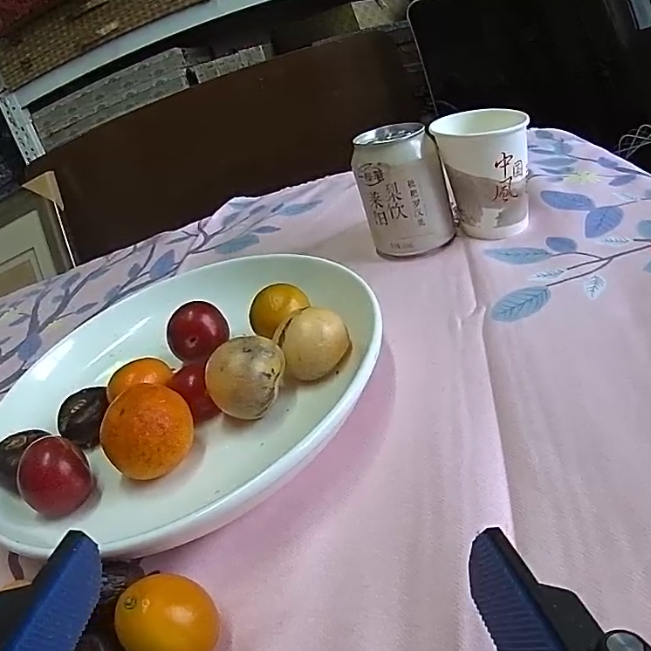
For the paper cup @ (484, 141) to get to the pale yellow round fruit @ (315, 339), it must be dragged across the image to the left.
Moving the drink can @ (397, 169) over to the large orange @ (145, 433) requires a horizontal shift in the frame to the left.
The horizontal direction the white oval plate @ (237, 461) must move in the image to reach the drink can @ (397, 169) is right.
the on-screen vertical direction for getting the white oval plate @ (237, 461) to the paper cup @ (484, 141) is up
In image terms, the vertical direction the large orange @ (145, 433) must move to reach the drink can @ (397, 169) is up.
